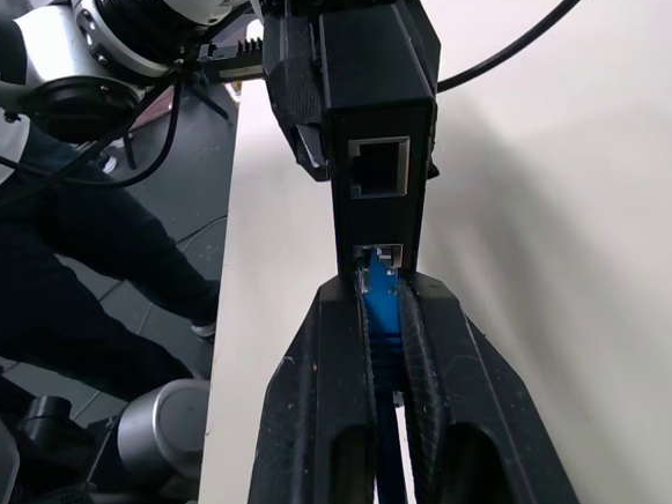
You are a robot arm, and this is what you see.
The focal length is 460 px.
Find the distance between pixel 352,138 and the camera.
A: 8.2 centimetres B: 4.1 centimetres C: 2.0 centimetres D: 1.0 centimetres
A

Would you say the box at 377,94 sits under 4 centimetres away from the camera?
A: No B: Yes
A

What's the depth to pixel 168,27?
A: 86.6 centimetres B: 45.5 centimetres C: 164.8 centimetres D: 23.9 centimetres
D

